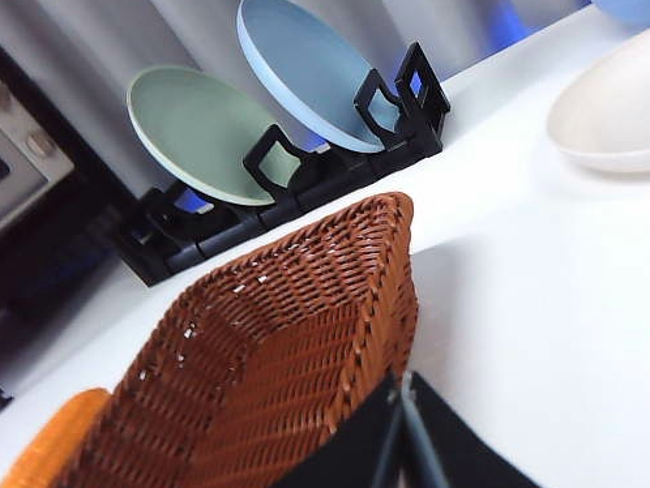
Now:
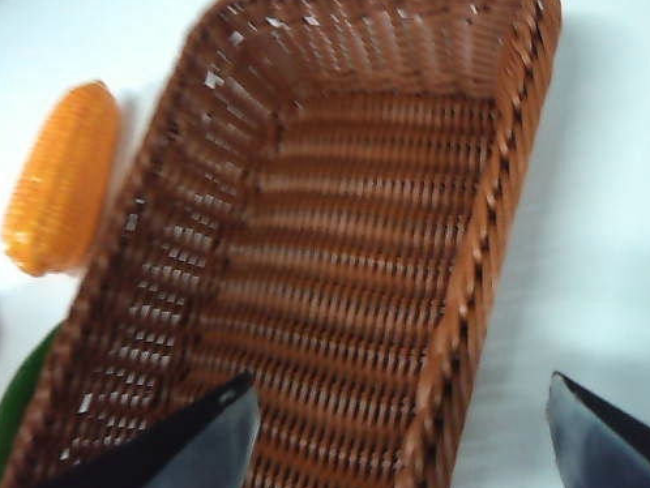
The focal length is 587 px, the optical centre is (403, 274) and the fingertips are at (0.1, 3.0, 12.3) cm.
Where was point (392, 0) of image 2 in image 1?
[312, 243]
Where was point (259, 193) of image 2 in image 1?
[222, 407]
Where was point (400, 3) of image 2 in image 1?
[317, 243]
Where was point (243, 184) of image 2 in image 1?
[209, 404]
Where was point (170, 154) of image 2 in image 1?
[147, 380]
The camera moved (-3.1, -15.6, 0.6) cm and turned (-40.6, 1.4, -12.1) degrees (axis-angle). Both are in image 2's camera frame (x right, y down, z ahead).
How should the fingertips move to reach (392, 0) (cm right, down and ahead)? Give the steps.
In image 1: (312, 243)
Lens distortion: small
Without the rotation = (312, 243) rotated by (40.6, -1.4, 12.1) degrees = (327, -317)
Disparity in y = -317 - 0 = -317 px
Pixels from centre = -317 - 274 = -591 px
Depth = (focal length · move down - pixels from centre · move ahead) / disparity = (587 · (-15.6) - (-591) · 0.6) / (-317) = (-9157.2 - (-354.6)) / (-317) = -8802.6 / (-317) = 27.8 cm
Right of the camera = (x - centre x) · depth / focal length = (392 - 403) · 27.8 / 587 = -0.5 cm
Down from the camera = (y - centre y) · depth / focal length = (0 - 274) · 27.8 / 587 = -13.0 cm
From the fingertips = (right, down, depth) - fingertips = (-0.5, -13.0, 27.8) - (0.1, 3.0, 12.3) = (-0.6, -16.0, 15.5) cm
Would closing now pinch that exact spot? no
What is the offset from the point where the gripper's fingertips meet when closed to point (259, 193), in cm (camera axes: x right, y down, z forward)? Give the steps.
In image 1: (222, 407)
Lens distortion: small
Without the rotation = (222, 407) rotated by (40.6, -1.4, 12.1) degrees = (204, -86)
Disparity in y = -86 - 193 = -279 px
Pixels from centre = -86 - 274 = -360 px
Depth = (focal length · move down - pixels from centre · move ahead) / disparity = (587 · (-15.6) - (-360) · 0.6) / (-279) = (-9157.2 - (-216)) / (-279) = -8941.2 / (-279) = 32.0 cm
Right of the camera = (x - centre x) · depth / focal length = (259 - 403) · 32.0 / 587 = -7.9 cm
Down from the camera = (y - centre y) · depth / focal length = (193 - 274) · 32.0 / 587 = -4.4 cm
From the fingertips = (right, down, depth) - fingertips = (-7.9, -4.4, 32.0) - (0.1, 3.0, 12.3) = (-8.0, -7.4, 19.7) cm
Would closing now pinch that exact spot? no
